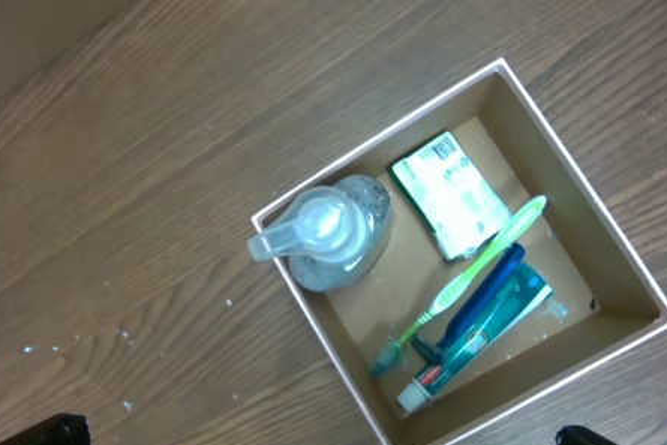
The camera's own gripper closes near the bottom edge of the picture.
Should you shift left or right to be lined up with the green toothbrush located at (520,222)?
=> Confirmed: right.
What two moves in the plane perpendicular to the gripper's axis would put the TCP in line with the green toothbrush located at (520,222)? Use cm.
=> It's 14.7 cm right and 5.1 cm down in the gripper's frame.
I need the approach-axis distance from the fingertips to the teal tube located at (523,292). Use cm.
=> I'd say 25.8 cm.
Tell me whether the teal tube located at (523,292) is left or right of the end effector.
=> My answer: right.
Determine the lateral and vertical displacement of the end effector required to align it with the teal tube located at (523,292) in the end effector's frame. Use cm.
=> The alignment correction needed for the teal tube located at (523,292) in the gripper's own frame is 15.8 cm right and 10.7 cm down.
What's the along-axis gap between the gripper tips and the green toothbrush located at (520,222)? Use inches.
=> About 10.4 in.
